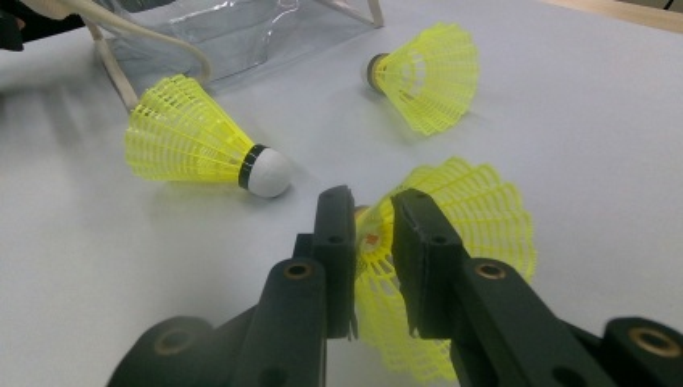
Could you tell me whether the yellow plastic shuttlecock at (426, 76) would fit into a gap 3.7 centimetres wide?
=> no
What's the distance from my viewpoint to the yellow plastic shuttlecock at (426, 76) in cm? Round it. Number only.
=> 24
